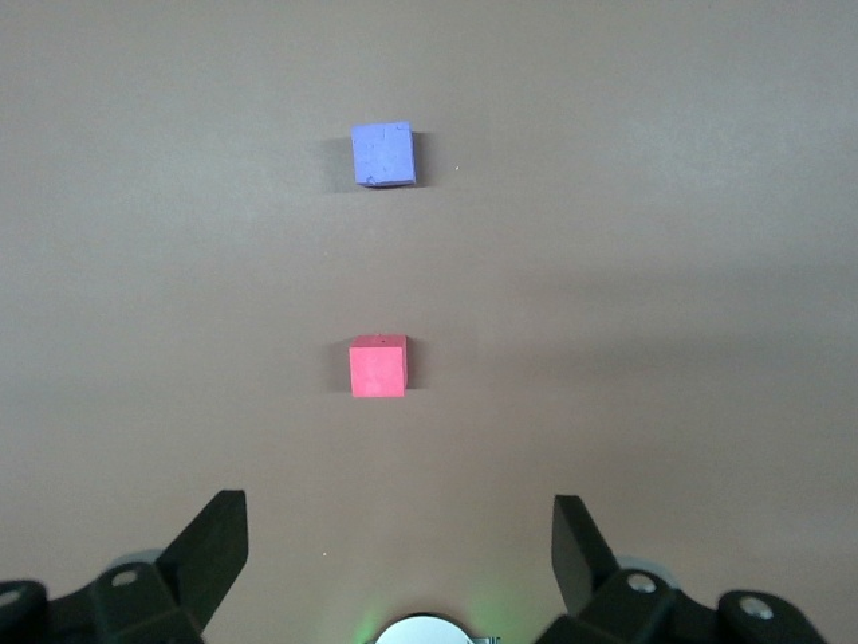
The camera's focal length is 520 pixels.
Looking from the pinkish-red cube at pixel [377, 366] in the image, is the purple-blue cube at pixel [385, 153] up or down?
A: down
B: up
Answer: B: up
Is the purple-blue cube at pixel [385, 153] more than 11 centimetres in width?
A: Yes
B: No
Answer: B: No
